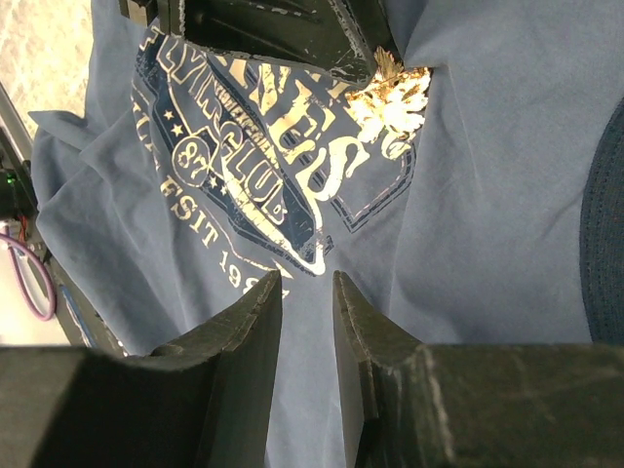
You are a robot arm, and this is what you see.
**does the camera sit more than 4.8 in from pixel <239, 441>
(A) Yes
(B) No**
(B)

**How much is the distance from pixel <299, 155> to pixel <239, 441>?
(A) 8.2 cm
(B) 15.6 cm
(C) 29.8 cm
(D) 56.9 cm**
(B)

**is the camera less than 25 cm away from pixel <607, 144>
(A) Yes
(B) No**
(A)

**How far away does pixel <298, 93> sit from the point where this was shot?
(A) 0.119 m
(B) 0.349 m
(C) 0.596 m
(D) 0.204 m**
(D)

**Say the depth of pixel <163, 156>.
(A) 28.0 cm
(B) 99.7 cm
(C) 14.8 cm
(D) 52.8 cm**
(A)

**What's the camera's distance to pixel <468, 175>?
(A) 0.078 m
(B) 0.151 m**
(B)

